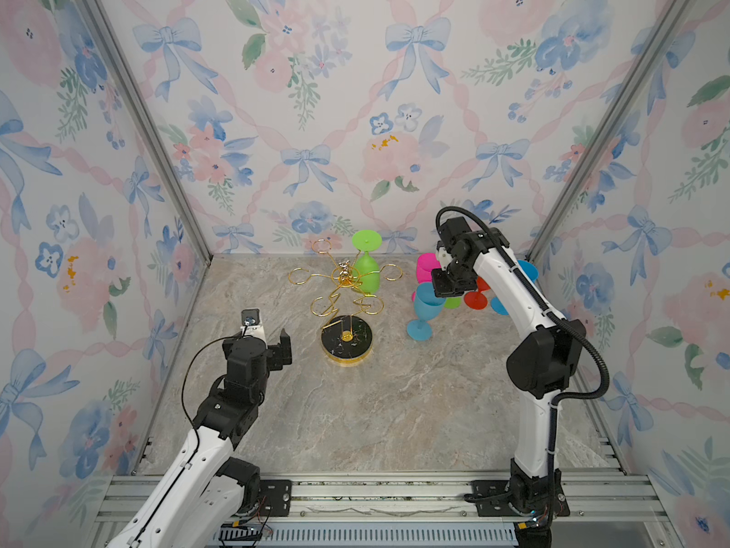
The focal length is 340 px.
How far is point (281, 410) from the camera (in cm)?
88.5
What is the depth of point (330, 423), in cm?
86.6
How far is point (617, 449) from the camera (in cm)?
87.4
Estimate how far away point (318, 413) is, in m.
0.880
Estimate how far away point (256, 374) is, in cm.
57.4
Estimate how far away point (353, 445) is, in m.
0.834
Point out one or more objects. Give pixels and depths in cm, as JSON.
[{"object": "gold wire glass rack", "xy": [346, 339], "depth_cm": 99.9}]
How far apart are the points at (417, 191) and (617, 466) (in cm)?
89.6
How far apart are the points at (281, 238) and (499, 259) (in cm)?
79.5
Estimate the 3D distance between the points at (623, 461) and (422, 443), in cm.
51.5
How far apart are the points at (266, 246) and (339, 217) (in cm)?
29.9
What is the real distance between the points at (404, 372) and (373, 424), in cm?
17.1
